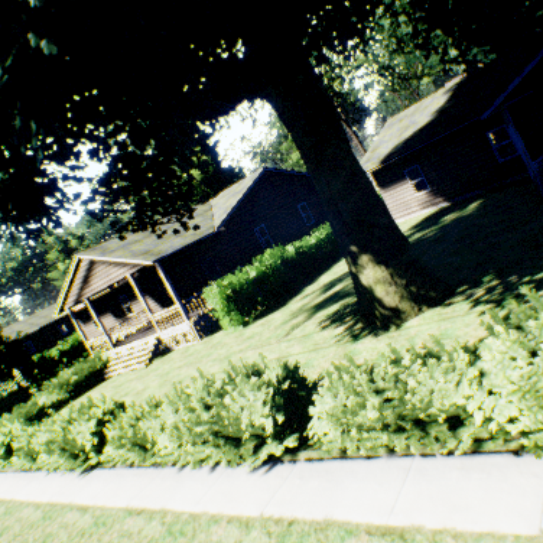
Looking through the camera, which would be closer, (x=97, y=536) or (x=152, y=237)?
(x=97, y=536)

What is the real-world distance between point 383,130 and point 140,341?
63.4 feet

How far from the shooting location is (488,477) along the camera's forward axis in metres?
5.51

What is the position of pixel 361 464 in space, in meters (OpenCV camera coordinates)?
(1.35, 2.80, 7.05)

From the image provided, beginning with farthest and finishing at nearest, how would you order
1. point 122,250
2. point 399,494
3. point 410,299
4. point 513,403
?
point 122,250 > point 410,299 > point 399,494 > point 513,403

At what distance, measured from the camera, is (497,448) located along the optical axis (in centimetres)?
584

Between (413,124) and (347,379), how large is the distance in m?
21.5

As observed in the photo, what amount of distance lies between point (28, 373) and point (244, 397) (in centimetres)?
3345

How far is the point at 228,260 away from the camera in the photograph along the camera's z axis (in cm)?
2691

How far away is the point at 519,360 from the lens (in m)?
5.46

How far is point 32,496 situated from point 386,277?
37.2ft

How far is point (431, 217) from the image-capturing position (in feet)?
76.0

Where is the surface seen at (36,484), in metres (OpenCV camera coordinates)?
(-6.77, 6.09, 14.57)

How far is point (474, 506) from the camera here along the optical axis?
525 cm

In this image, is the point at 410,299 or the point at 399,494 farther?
the point at 410,299

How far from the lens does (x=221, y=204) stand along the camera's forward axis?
95.0 ft

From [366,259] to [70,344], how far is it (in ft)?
113

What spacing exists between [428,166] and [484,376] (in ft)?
65.3

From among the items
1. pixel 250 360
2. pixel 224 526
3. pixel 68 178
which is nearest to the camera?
pixel 224 526

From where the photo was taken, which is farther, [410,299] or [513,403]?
[410,299]

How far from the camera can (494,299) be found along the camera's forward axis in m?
10.1

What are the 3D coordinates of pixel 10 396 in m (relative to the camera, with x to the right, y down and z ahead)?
(-18.92, 8.89, 36.09)

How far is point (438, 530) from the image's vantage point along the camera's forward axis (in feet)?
17.1
